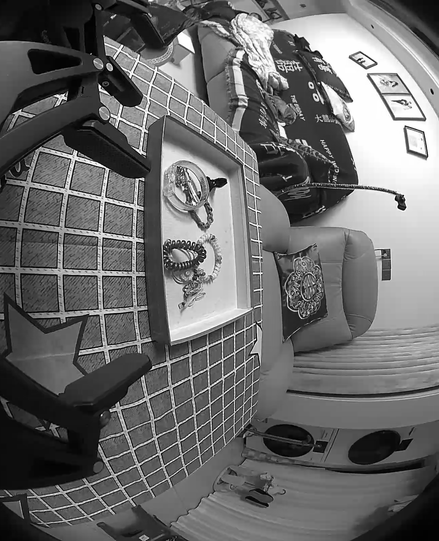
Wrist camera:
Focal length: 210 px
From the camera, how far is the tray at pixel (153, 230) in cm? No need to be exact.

About 22 cm.

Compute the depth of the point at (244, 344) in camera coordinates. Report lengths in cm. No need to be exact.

Approximately 42 cm.

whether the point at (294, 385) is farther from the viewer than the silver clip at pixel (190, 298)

Yes.

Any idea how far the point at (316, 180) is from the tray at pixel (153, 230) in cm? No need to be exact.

~115 cm

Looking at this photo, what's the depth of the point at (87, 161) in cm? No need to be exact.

Approximately 17 cm.

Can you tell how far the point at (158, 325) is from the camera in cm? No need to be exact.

22 cm, roughly.

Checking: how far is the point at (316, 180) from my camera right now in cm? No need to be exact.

I'd say 102 cm.

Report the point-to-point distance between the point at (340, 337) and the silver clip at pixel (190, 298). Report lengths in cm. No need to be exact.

I'd say 126 cm.

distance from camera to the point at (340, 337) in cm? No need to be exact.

Its depth is about 108 cm.

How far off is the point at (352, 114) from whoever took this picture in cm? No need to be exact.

Somewhere near 121 cm.

